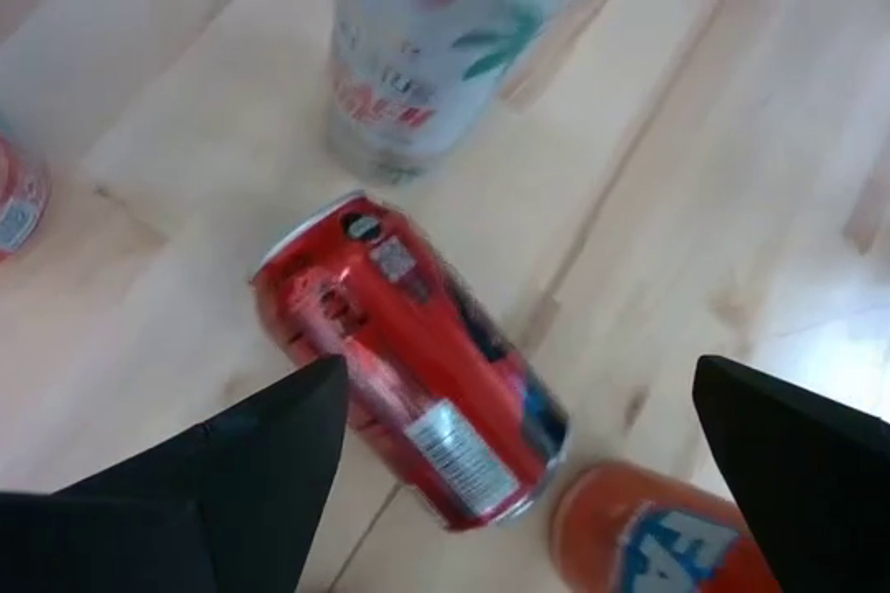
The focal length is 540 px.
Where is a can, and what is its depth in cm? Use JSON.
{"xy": [457, 412], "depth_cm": 15.8}
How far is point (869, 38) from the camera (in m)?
0.349
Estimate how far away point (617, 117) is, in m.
0.281
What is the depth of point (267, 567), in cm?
7.4
